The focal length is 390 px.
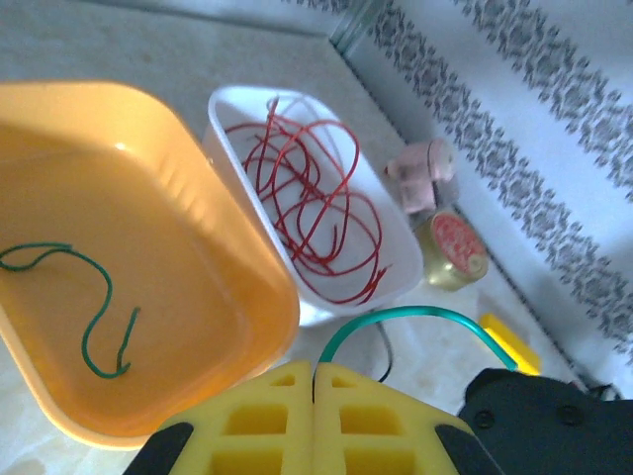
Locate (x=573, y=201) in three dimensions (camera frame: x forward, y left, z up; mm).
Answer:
(556, -380, 57)

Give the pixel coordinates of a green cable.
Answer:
[416,310]

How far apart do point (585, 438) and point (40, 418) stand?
0.870 feet

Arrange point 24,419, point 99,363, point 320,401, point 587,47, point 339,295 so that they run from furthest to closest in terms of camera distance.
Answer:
point 587,47 > point 339,295 > point 99,363 > point 24,419 > point 320,401

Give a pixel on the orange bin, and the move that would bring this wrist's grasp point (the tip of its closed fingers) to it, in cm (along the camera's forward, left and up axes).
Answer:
[198, 227], offset (23.3, 9.5, 4.6)

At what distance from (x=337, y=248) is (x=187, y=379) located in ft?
0.686

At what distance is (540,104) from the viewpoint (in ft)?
1.823

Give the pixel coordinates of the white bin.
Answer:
[223, 109]

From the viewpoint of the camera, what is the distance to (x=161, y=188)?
338 mm

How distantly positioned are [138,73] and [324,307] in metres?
0.318

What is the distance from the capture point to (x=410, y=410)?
0.069 m

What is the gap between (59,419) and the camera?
174 mm

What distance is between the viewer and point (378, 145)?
0.589m

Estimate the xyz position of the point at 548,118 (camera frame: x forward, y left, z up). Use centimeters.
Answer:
(55.3, -34.2, 17.6)

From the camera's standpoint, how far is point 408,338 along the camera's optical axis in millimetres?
409

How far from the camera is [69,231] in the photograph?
28.2 cm

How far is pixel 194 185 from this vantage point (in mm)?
317

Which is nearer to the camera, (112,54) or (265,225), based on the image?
(265,225)

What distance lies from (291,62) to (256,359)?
0.476 m

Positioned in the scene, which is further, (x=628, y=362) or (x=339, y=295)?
(x=628, y=362)
